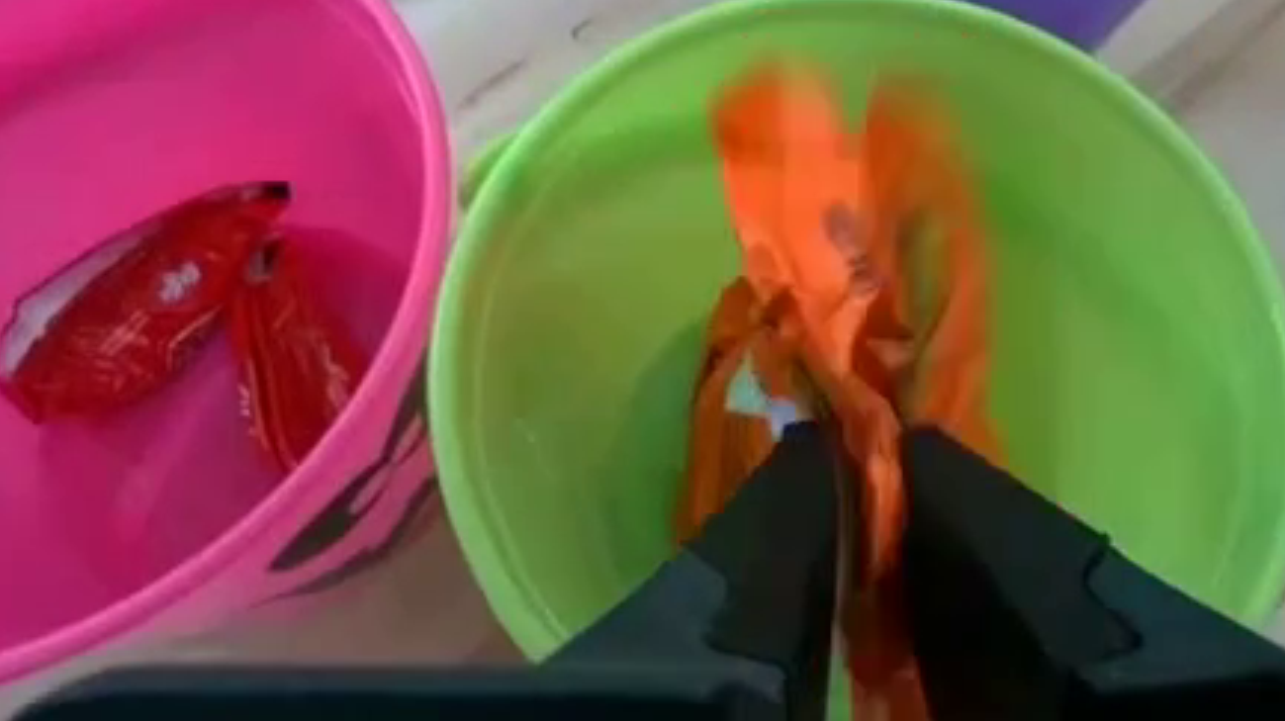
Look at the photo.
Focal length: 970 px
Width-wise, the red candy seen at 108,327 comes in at 1.4 in.
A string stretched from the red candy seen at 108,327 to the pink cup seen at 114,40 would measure 2.9 in.
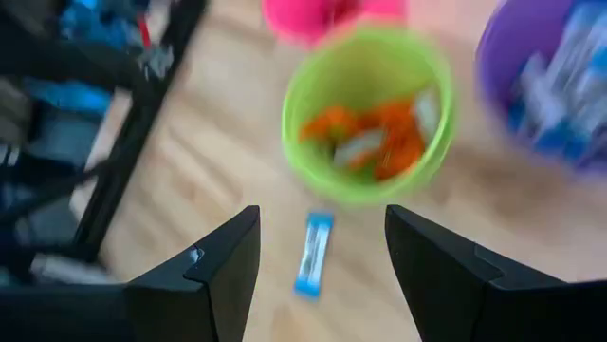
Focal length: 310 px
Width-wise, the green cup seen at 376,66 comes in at 5.8 in.
